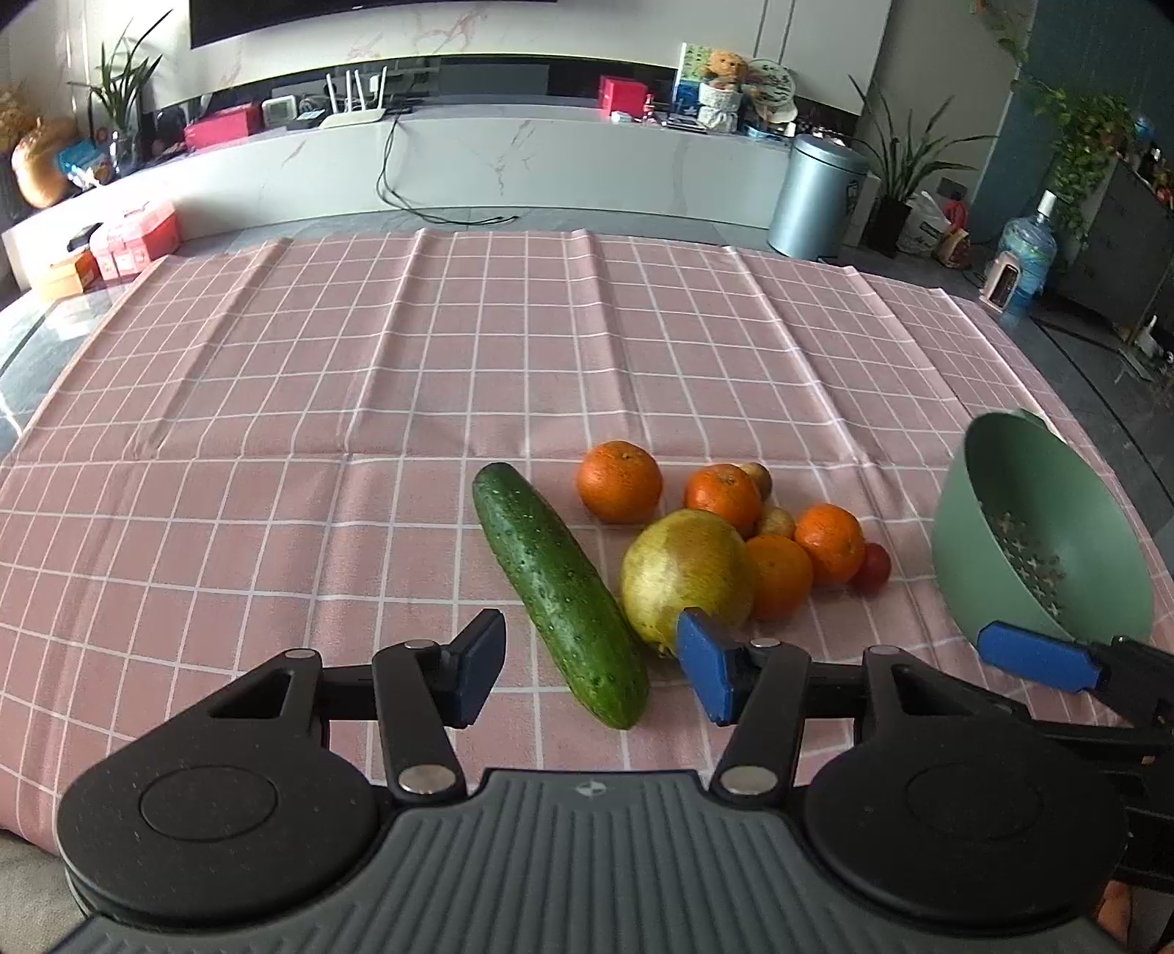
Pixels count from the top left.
(1) Split the photo with one vertical cut so the green colander at (1037, 548) and the dark green cucumber at (572, 607) land in different parts: is the green colander at (1037, 548) in the right or left part?
Solution: Right.
(2) If the large yellow-green fruit at (690, 558) were moved to the other side of the small red tomato at (870, 577), which way would it travel in the picture, right or left?
Solution: Right.
(3) Copying the photo's arrangement of the green colander at (1037, 548) and the large yellow-green fruit at (690, 558) onto a shelf, which side would the large yellow-green fruit at (690, 558) occupy, right or left?
Solution: Left.
(4) Which side of centre, left or right, is the only one the small red tomato at (870, 577) is present in?
Solution: Right.
